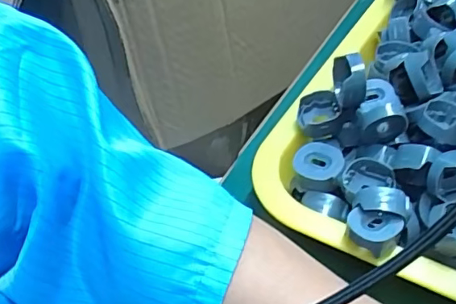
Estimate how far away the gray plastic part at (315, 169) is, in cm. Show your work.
Endpoints: (292, 166), (344, 166)
Real size ≈ 3.0 cm
Apparent size = 344 − 292 = 52 px
Focal length ≈ 500 px
Distance from the camera = focal length × real size ÷ apparent size = 500 × 3.0 ÷ 52 = 28.8 cm
